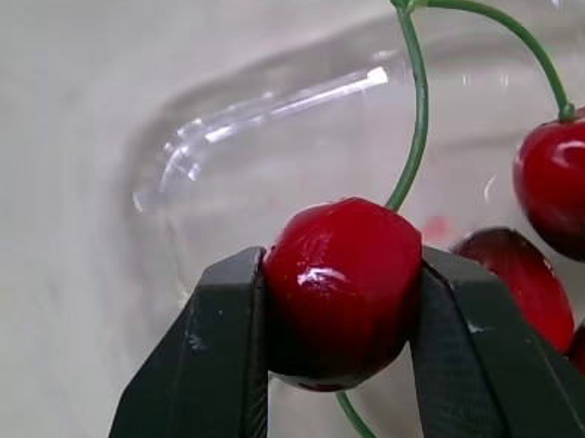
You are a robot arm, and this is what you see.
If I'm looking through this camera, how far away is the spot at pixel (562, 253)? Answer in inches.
It's 4.6in away.
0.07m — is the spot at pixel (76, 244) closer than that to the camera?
No.
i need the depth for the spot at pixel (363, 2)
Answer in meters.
Roughly 0.143m.
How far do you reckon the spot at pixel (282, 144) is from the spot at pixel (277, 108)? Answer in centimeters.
Straight line: 0.9cm.
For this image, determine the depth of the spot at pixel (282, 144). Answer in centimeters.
The spot at pixel (282, 144) sits about 14.5cm away.
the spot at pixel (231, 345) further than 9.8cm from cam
No.
